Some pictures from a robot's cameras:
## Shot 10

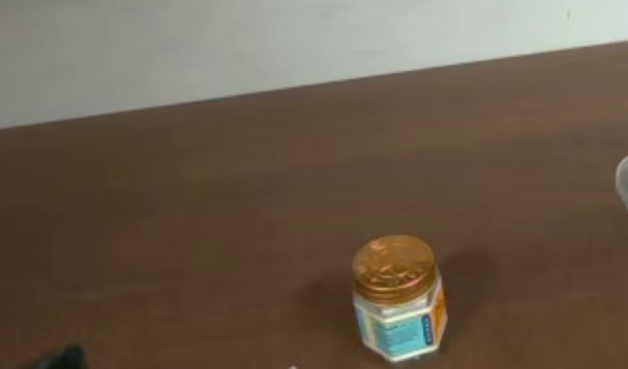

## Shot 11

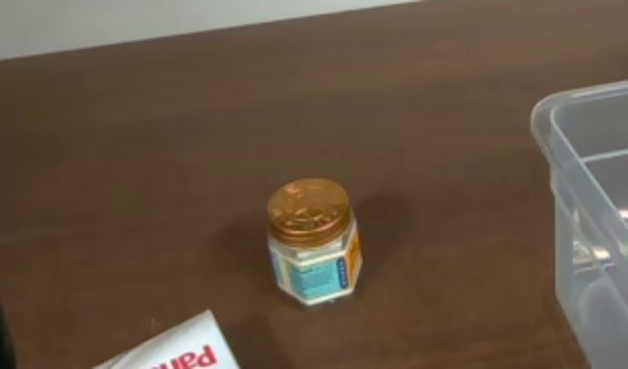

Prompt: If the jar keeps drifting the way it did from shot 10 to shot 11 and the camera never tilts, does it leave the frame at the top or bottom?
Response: Top.

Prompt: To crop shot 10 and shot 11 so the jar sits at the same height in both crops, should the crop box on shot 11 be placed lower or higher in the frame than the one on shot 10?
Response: Higher.

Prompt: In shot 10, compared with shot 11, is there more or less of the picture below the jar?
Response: Less.

